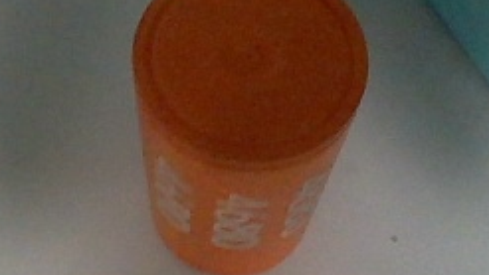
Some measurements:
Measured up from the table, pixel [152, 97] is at 79 mm.
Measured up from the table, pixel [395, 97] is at 0 mm.
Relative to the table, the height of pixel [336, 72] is 80 mm.
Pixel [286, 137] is 80 mm above the table.
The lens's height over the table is 212 mm.
